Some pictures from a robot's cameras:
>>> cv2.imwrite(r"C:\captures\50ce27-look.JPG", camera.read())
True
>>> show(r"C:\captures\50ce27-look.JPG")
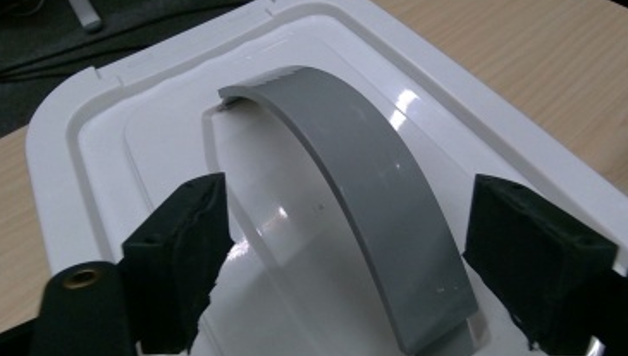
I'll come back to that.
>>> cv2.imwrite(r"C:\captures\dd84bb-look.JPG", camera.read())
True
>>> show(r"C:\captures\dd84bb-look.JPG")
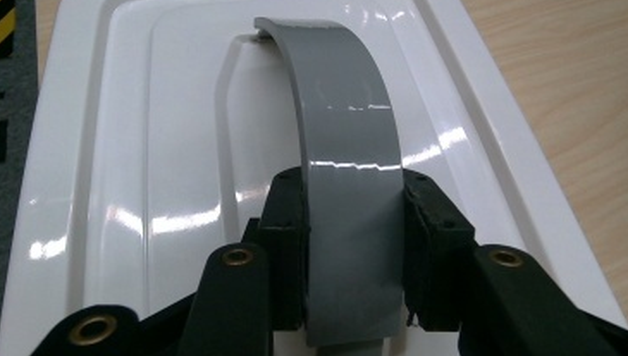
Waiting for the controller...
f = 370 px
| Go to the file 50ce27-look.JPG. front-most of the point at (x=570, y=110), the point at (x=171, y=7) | the point at (x=570, y=110) |
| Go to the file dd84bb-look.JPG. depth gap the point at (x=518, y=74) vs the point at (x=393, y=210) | 0.12 metres |
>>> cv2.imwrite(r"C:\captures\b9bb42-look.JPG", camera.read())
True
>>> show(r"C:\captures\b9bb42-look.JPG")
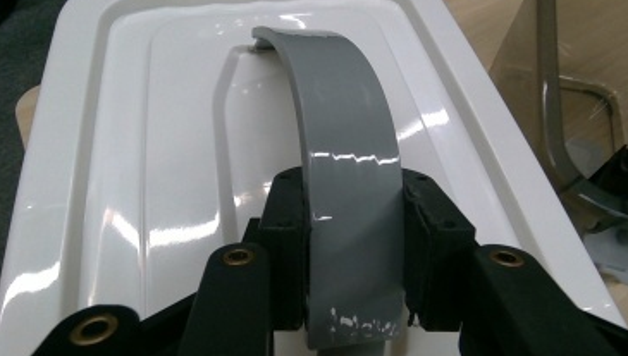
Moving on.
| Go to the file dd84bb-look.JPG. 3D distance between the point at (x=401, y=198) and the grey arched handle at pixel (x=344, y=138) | 0.02 metres |
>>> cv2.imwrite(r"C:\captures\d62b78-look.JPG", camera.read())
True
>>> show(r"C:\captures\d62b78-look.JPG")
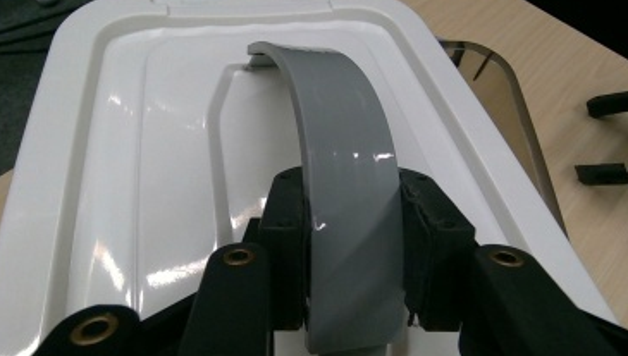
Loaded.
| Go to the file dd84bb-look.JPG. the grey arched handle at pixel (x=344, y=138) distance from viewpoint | 0.09 metres |
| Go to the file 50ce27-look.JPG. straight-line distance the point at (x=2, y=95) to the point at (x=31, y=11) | 0.48 metres |
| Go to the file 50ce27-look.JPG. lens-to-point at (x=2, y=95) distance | 1.27 metres |
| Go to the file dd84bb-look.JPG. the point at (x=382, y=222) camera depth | 0.09 metres |
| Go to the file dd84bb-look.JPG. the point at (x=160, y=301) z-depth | 0.16 metres |
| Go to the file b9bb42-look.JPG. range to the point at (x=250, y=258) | 0.07 metres |
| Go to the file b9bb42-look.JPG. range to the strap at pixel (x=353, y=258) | 0.09 metres |
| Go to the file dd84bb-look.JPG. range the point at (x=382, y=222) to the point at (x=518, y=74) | 0.18 metres |
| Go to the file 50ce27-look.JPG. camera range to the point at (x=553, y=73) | 0.33 metres |
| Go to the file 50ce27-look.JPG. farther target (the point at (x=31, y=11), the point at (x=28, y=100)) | the point at (x=31, y=11) |
